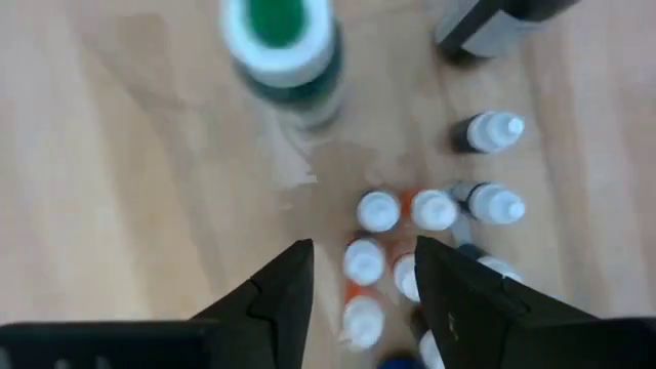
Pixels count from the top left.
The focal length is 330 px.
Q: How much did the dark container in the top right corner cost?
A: Can't tell from the photo.
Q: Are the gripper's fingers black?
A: Yes, they are black.
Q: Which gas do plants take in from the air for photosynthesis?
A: Carbon dioxide
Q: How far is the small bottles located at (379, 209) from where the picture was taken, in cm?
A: 16.8 cm.
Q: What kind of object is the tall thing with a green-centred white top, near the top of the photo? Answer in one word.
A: Bottle
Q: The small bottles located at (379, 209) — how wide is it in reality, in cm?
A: 2.2 cm.
